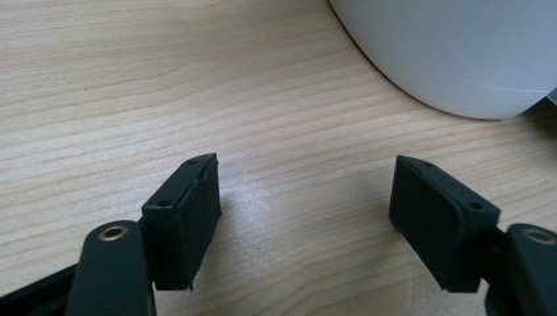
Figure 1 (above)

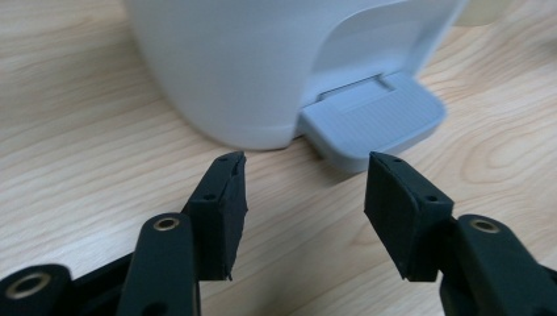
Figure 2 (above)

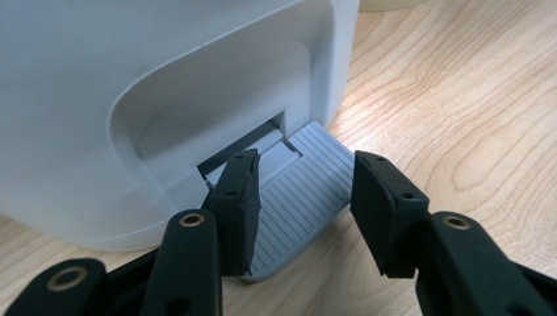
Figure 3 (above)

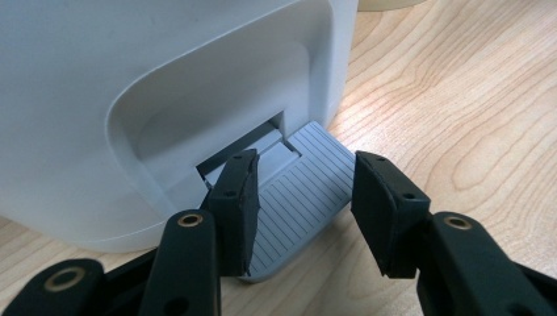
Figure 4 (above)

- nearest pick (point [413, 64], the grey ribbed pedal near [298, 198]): the grey ribbed pedal near [298, 198]
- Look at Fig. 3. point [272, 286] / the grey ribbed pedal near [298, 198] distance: 35 millimetres
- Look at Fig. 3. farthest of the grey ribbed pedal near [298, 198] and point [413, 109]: point [413, 109]
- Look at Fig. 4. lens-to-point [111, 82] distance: 56 millimetres
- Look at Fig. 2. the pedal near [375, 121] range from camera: 131 millimetres
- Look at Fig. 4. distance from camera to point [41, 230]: 89 millimetres
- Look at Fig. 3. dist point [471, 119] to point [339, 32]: 94 millimetres
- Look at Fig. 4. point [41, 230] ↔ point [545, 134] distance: 211 millimetres
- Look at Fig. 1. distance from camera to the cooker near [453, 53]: 105 millimetres
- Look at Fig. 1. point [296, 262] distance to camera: 97 millimetres
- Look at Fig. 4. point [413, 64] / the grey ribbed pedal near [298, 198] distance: 128 millimetres
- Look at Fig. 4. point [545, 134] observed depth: 135 millimetres
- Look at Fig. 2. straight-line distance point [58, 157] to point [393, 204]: 151 millimetres
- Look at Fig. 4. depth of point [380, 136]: 143 millimetres
